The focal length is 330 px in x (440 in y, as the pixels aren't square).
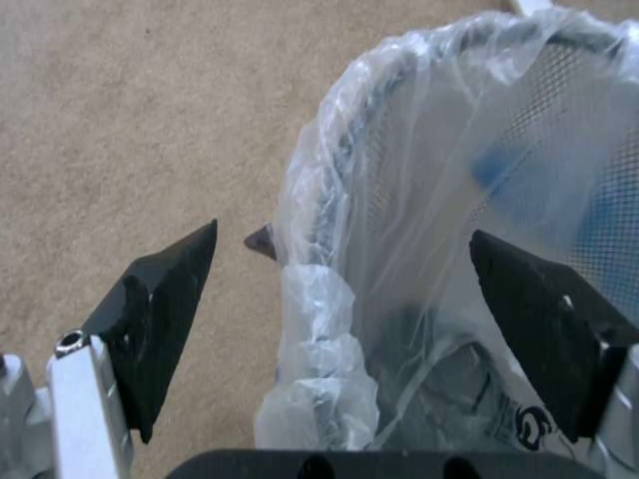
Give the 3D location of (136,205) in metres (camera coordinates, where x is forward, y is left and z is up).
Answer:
(0.425, 0.238, 0.036)

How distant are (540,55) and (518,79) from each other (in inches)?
0.47

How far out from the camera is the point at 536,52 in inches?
6.48

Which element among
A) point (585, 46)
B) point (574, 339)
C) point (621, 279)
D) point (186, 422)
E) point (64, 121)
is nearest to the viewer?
point (574, 339)

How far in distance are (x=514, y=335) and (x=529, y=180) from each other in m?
0.14

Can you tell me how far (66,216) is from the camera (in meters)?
0.41

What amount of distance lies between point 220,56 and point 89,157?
22.3 centimetres

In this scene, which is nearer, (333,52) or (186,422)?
(186,422)

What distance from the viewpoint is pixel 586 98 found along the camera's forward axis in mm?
172

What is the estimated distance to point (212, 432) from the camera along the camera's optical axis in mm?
321

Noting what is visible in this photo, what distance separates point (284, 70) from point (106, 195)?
0.939ft

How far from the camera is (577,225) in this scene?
20.1 centimetres

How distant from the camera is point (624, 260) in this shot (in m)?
0.19

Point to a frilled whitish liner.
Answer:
(373,219)

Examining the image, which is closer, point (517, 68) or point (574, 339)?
point (574, 339)

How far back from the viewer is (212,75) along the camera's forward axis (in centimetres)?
51.1

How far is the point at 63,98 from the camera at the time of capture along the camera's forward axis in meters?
0.49

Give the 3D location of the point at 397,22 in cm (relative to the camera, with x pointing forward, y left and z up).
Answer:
(54.6, -13.1, 27.6)
